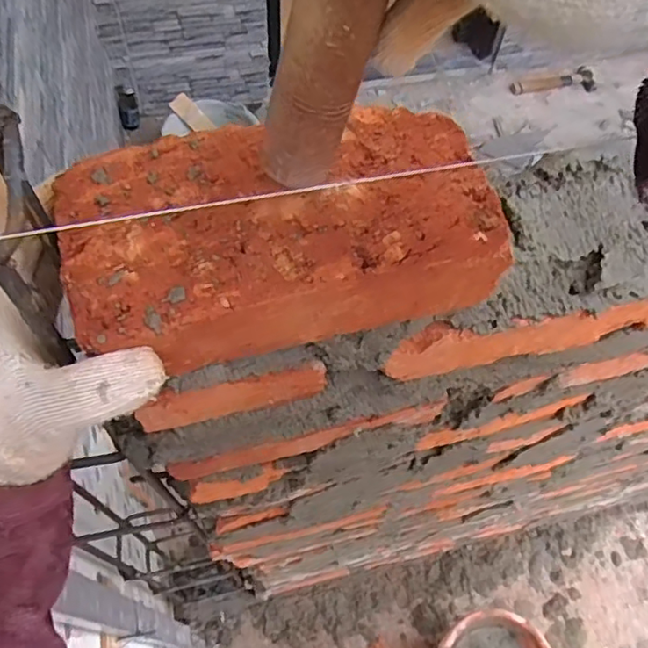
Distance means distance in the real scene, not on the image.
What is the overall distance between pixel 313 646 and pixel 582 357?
3.322ft

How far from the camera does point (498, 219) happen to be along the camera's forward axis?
271mm

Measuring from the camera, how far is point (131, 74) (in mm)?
1694

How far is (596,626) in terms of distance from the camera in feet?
4.046

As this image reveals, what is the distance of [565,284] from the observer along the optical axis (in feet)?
1.090

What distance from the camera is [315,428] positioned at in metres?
0.377

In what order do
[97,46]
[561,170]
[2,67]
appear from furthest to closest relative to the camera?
[97,46] → [2,67] → [561,170]

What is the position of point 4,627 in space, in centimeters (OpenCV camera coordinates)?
(-14.2, 13.5, 26.3)

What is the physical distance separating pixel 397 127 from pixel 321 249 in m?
0.083

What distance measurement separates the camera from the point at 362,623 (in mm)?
1206

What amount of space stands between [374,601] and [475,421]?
36.52 inches

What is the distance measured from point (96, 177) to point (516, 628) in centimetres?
113.4

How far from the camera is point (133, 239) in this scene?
0.258 m

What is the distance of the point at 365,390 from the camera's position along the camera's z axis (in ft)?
1.206

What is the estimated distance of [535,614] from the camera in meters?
1.240

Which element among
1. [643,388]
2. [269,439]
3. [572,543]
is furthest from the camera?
[572,543]

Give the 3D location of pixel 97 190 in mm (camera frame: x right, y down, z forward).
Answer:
(-103, -60, 268)

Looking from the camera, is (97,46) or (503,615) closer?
(503,615)

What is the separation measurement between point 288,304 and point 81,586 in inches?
17.63

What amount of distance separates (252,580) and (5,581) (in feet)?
2.984

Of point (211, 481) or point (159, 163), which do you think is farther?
point (211, 481)

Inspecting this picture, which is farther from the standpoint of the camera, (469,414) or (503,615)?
(503,615)

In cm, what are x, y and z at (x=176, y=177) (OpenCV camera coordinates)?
(-6.8, -6.8, 27.3)
